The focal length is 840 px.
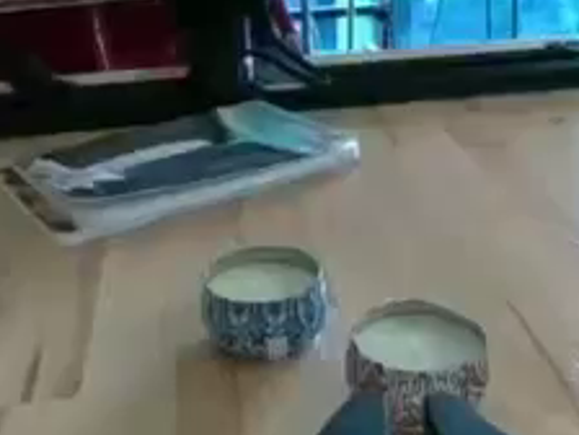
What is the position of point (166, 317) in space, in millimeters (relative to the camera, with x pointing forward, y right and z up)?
(438, -63, -53)

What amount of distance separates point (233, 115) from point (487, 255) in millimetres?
304

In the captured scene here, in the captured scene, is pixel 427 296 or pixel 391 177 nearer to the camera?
pixel 427 296

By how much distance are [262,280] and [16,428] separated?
0.126 m

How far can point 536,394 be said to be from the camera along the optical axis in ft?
1.171

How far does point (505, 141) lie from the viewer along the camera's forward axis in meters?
0.631

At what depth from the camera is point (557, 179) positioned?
561 mm

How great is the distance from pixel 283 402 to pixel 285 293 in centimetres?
5.1

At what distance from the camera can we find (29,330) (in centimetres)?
43.5

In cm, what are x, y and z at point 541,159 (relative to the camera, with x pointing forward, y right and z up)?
(59.5, 18.4, 4.2)

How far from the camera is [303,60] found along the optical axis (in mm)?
801

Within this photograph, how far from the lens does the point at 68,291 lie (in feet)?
1.546

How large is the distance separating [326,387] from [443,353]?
6.0 centimetres

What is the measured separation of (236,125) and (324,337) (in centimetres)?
31.8

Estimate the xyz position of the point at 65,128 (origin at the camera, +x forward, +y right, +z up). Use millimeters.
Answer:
(739, -191, 75)

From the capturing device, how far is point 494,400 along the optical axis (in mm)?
356

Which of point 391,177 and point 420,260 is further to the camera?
point 391,177

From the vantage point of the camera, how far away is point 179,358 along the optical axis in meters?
0.402

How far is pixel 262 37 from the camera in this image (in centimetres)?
77.9

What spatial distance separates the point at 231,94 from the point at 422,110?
16.9cm
